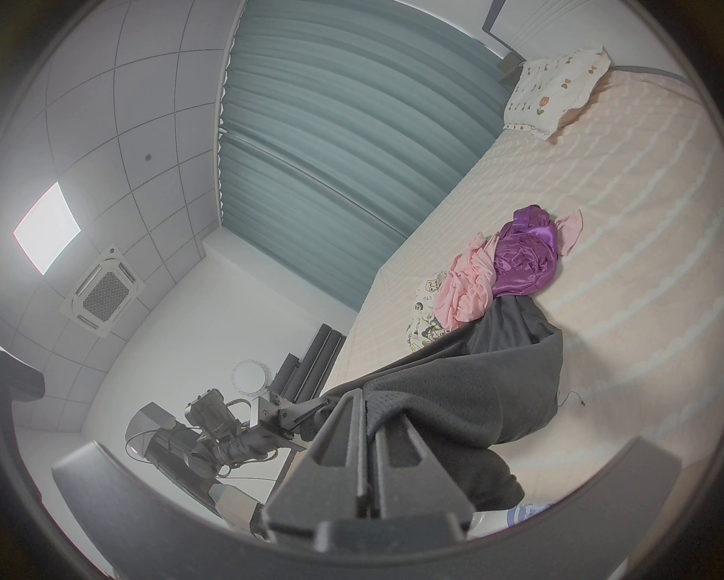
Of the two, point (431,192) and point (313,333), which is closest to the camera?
point (431,192)
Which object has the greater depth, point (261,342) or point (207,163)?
point (261,342)
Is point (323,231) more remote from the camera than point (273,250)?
No
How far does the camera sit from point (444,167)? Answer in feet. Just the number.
4.4
